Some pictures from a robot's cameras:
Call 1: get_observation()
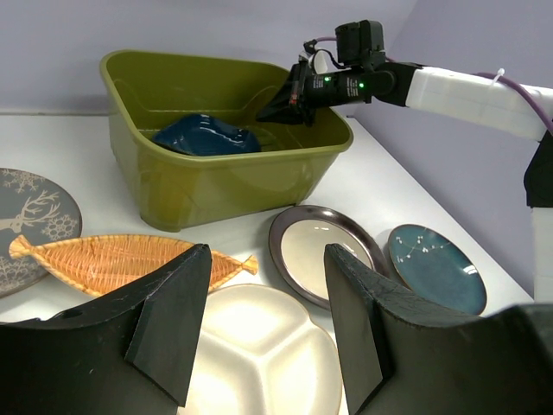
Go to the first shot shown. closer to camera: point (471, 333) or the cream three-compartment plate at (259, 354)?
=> Point (471, 333).
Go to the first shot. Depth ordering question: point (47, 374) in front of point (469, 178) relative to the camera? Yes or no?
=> Yes.
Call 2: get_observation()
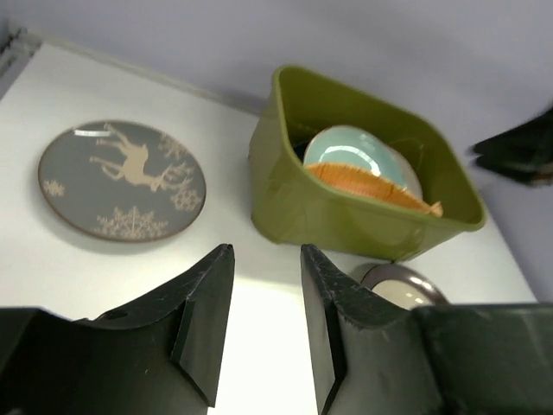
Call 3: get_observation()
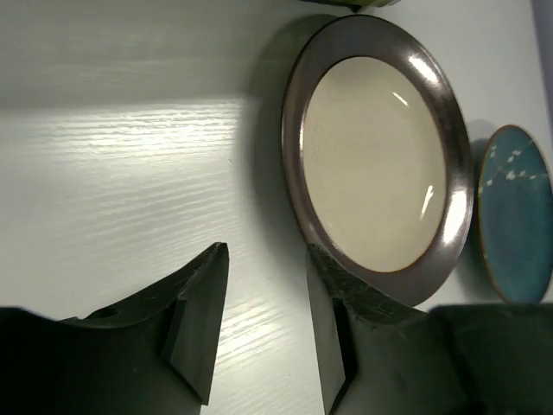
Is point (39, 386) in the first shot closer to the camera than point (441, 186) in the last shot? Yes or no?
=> Yes.
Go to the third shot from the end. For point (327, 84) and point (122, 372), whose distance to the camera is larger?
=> Point (327, 84).
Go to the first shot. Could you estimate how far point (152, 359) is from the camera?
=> 0.085 m.
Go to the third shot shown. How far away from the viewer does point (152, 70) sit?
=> 0.188 m.
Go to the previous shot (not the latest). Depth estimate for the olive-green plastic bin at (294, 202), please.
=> 0.445 m.
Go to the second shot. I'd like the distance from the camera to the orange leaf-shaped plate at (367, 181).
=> 0.540 m.
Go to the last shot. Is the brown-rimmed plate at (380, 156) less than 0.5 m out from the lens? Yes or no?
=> Yes.
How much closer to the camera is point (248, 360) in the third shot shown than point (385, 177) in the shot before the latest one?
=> 0.360 m.
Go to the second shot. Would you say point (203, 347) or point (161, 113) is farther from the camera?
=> Point (161, 113).
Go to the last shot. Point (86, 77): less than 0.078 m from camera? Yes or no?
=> No.
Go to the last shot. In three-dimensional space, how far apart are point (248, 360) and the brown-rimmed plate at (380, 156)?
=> 0.190 m.
